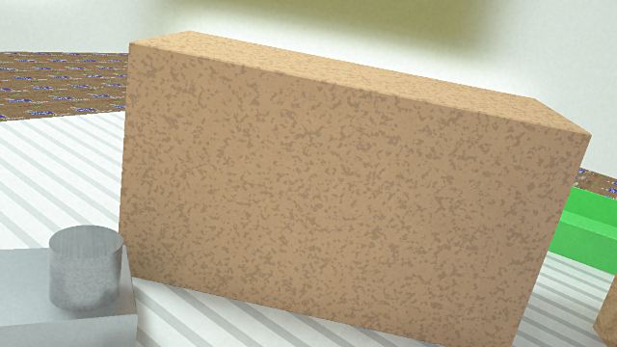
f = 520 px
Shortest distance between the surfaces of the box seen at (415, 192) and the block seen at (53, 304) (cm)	0.5
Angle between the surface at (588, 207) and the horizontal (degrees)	90
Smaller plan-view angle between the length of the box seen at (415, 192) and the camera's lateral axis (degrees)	7
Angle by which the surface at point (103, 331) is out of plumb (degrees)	0
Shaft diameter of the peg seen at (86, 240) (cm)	3.0
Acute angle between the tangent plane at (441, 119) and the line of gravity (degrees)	0
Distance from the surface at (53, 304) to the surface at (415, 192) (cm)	17.6
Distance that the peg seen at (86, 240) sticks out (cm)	2.7
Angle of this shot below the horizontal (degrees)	20
